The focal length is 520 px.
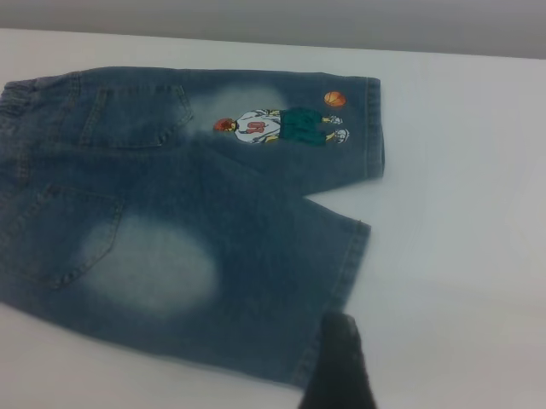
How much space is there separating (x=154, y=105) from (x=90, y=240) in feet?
0.725

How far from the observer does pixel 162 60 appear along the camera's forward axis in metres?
0.759

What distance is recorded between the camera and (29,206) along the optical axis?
58.6cm

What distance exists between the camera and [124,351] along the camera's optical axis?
46.6 cm

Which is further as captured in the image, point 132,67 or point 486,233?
point 132,67

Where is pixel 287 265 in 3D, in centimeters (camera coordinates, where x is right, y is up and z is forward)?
(1.8, -5.5, 50.4)

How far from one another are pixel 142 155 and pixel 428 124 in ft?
1.112

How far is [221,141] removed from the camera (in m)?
0.620

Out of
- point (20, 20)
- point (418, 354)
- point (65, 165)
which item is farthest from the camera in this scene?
point (20, 20)

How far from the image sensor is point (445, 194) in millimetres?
545

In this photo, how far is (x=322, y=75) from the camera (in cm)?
69.1

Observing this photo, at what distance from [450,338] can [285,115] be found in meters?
0.331

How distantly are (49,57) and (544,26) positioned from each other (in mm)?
703

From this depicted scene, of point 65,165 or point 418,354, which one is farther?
point 65,165

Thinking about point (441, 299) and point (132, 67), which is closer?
point (441, 299)

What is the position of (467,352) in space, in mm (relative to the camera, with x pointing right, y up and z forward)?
(166, -120, 436)

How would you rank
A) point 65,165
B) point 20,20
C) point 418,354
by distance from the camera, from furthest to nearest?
point 20,20
point 65,165
point 418,354

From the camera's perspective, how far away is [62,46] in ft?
2.635

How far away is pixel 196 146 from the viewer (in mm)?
614

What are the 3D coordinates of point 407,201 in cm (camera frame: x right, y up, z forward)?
(14.5, 0.8, 54.3)

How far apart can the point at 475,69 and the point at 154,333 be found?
511mm

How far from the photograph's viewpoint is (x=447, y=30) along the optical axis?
0.732m

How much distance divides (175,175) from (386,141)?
247mm
